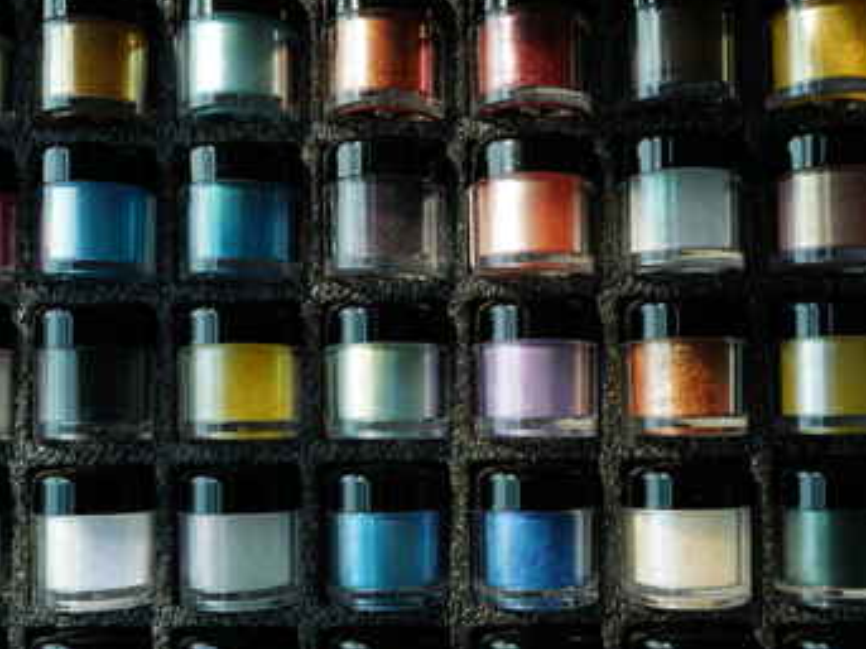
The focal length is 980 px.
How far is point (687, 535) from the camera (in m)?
0.245
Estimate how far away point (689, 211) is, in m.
0.250
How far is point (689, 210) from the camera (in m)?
0.250
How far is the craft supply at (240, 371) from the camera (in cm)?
26.9
